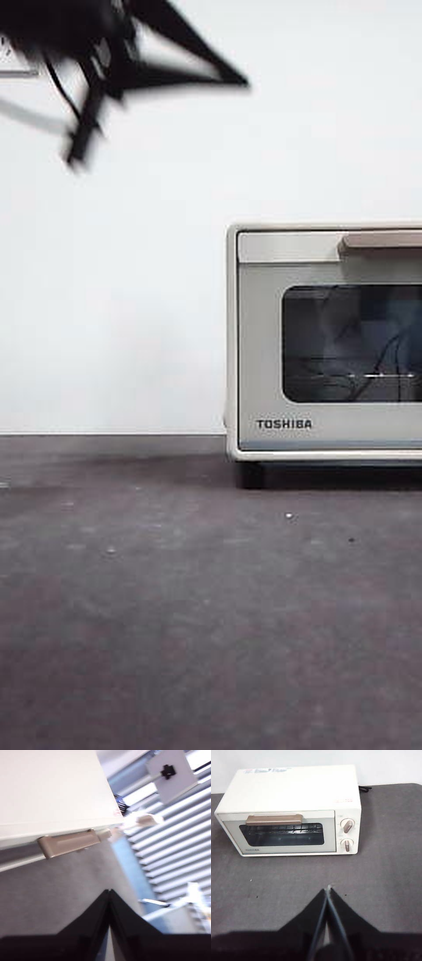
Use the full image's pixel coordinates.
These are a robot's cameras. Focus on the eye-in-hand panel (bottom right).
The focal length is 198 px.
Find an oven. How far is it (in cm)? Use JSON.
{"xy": [295, 785], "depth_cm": 53.8}
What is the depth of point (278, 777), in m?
0.566
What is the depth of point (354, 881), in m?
0.582
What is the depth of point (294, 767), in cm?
59.5
